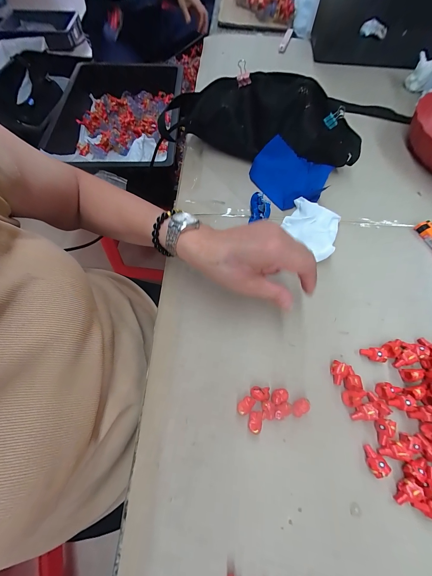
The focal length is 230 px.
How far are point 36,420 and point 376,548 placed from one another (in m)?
0.310

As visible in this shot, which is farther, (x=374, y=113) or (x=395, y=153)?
(x=374, y=113)

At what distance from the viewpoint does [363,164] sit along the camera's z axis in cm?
40.2

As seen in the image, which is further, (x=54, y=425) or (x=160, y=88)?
(x=160, y=88)

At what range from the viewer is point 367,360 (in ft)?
0.910

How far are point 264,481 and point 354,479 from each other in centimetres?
8.9

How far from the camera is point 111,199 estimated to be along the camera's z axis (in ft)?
1.005

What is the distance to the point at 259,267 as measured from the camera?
22.6cm

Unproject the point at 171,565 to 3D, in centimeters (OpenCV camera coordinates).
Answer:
(-3.9, 24.2, 19.6)

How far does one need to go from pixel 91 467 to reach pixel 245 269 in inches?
10.37

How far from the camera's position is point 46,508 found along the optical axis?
7.09 inches

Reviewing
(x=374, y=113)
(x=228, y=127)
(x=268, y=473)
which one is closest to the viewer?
(x=268, y=473)

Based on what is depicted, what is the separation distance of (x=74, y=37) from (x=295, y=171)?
7.746 ft

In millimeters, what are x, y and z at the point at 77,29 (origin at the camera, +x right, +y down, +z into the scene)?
(-978, -1817, 1686)

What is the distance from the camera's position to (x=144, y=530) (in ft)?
0.682

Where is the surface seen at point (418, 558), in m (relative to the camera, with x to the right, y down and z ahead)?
(0.181, 0.241, 0.204)

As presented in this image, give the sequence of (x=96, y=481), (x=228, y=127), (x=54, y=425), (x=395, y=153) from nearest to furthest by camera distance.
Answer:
(x=54, y=425), (x=96, y=481), (x=228, y=127), (x=395, y=153)

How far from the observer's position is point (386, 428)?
237mm

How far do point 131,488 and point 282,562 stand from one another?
0.149 meters

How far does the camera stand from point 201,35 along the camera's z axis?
84.2cm

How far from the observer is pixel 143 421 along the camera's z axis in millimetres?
252

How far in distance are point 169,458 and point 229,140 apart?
468 millimetres
